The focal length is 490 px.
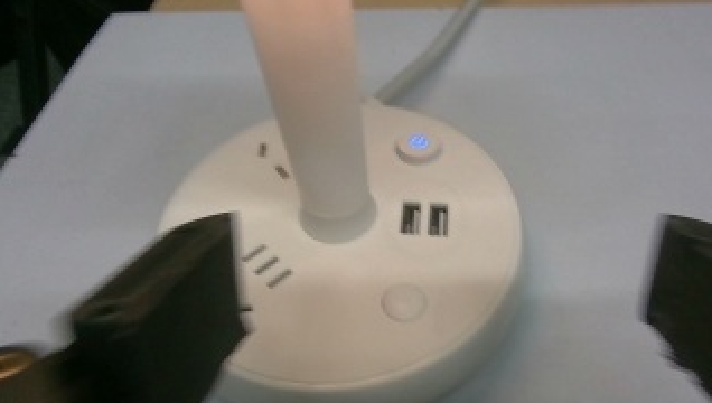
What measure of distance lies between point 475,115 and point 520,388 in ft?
0.42

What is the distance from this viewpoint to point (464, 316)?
0.415ft

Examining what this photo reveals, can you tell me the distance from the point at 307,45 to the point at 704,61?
9.46 inches

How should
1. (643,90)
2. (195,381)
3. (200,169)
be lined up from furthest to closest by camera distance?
1. (643,90)
2. (200,169)
3. (195,381)

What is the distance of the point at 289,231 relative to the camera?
0.15m

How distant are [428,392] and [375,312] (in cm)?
2.5

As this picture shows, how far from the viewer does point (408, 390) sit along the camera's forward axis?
0.12 m

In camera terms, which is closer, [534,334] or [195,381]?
[195,381]

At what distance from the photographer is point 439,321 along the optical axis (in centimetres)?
12.6

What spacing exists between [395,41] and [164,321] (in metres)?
0.23

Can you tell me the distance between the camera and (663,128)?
0.687ft

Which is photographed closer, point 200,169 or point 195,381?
point 195,381

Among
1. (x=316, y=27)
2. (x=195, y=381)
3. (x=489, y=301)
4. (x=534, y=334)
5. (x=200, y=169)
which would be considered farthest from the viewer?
(x=200, y=169)

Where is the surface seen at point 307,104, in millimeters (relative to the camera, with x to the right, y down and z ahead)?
(-11, -22, 111)

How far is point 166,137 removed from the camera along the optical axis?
232 mm

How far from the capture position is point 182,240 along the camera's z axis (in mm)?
83

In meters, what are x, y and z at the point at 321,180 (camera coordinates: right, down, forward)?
(-0.009, -0.006, 0.131)

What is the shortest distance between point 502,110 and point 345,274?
130 mm

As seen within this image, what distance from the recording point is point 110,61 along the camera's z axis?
27.8 cm

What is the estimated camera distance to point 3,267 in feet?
0.62

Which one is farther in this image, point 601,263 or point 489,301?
point 601,263

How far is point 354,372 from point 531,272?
80 mm

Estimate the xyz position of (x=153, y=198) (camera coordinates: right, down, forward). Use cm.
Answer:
(-8.3, -0.1, 20.7)
